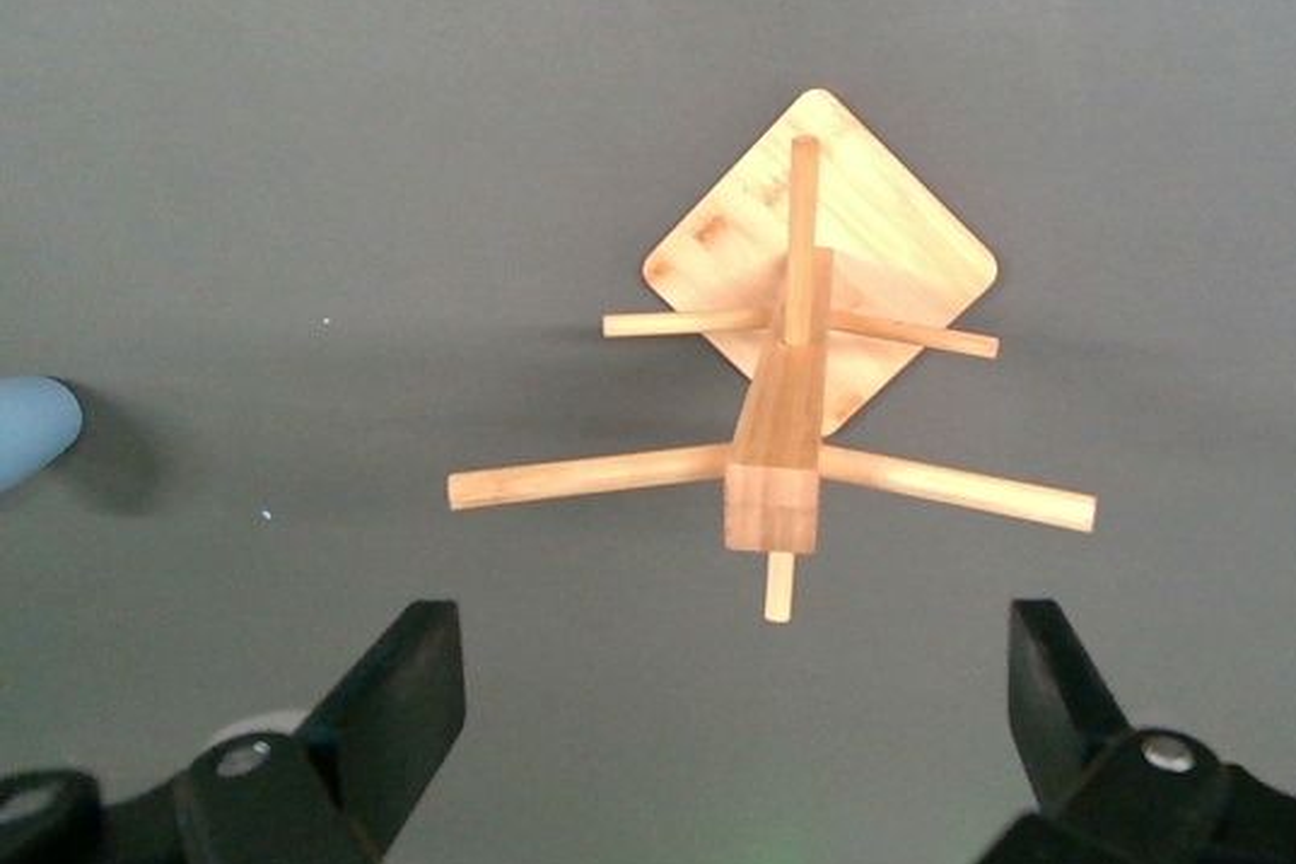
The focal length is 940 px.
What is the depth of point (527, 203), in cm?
58.7
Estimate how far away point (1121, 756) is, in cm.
10.7
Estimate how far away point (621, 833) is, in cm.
67.6
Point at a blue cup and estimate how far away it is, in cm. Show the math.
Location: (39, 409)
Endpoints: (41, 377), (41, 469)
Apparent size = 469 - 377 = 92 px
Real size ≈ 6.2 cm
Depth = focal length × real size / apparent size = 940 × 6.2 / 92 = 63.3 cm
